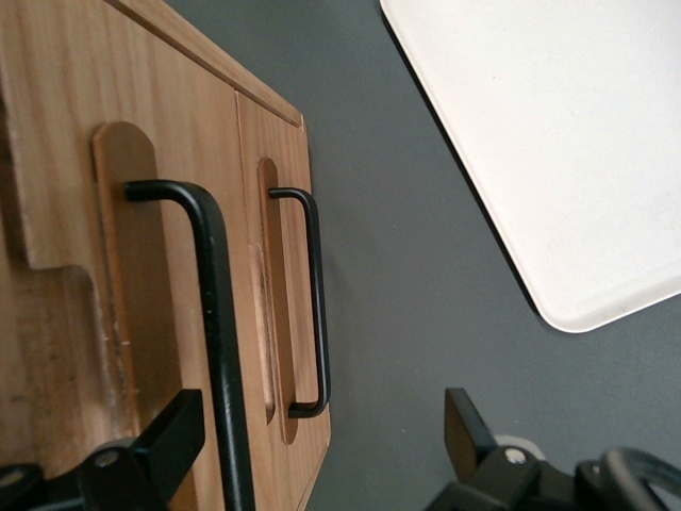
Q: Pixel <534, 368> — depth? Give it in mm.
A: 400 millimeters
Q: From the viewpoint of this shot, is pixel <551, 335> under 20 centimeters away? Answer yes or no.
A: No
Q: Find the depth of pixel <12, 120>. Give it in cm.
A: 10.9 centimeters
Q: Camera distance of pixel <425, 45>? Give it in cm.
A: 37.7 centimeters
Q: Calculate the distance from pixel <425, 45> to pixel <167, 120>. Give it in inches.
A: 11.3 inches
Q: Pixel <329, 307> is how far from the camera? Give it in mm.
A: 430 millimeters
